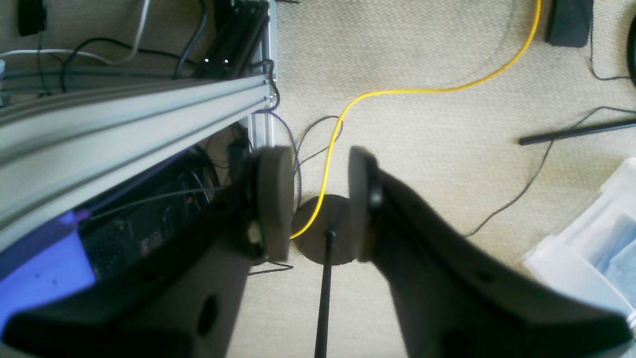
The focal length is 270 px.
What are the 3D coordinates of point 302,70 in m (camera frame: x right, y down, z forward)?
(-0.040, -0.260, 0.650)

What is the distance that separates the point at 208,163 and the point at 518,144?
80.0 cm

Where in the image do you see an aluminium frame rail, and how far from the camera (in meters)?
(124,114), 0.216 meters

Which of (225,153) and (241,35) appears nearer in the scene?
(241,35)

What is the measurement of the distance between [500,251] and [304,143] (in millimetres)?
652

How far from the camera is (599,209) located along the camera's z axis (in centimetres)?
70.9

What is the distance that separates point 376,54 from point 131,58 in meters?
0.601

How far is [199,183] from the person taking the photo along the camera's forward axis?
0.695 metres

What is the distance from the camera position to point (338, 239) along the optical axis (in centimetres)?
79.1

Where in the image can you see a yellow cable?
[398,91]

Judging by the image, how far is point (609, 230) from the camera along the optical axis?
0.727 meters

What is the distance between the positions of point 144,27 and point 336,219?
26.64 inches

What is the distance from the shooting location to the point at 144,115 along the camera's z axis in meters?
0.237

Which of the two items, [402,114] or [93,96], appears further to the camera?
[402,114]

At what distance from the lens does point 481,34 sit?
1.929ft

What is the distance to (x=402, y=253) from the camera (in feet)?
0.254

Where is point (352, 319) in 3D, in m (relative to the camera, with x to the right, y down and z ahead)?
(0.117, 0.494, 0.960)

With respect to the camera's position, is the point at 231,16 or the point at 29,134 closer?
the point at 29,134

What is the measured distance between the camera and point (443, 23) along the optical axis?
0.586 metres
